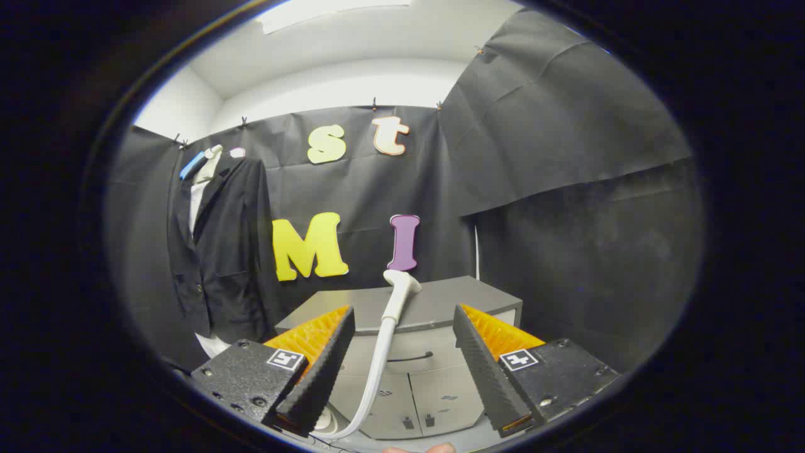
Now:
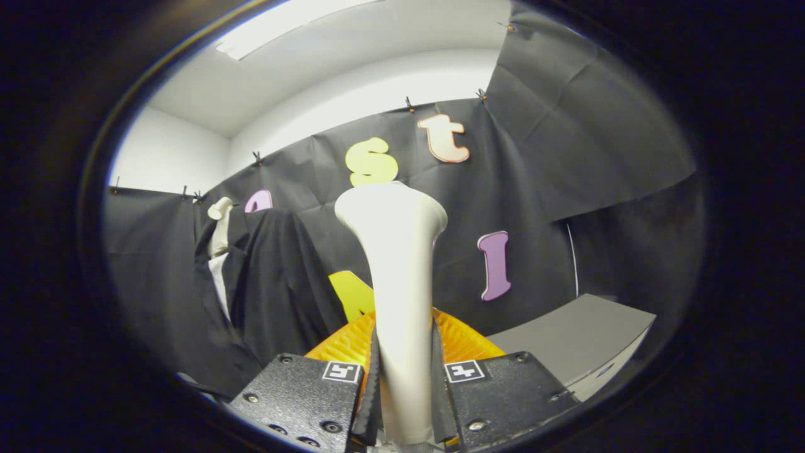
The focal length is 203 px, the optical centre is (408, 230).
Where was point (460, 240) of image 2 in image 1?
[376, 213]
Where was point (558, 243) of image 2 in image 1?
[464, 237]
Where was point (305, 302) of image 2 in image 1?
[250, 218]
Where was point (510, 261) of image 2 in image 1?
[419, 242]
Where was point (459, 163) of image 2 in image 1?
[393, 156]
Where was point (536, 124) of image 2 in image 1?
[464, 134]
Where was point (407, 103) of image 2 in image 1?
[373, 102]
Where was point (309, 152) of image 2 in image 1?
[284, 126]
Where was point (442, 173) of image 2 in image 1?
[377, 161]
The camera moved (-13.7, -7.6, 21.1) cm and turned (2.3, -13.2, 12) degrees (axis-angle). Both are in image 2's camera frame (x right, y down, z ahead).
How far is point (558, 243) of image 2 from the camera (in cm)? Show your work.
Same point in image 1: (464, 237)
Lens distortion: too large to triangulate
Depth ~ 65.1 cm
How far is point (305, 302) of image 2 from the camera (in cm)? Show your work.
Same point in image 1: (250, 218)
Lens distortion: too large to triangulate
Depth ~ 27.9 cm
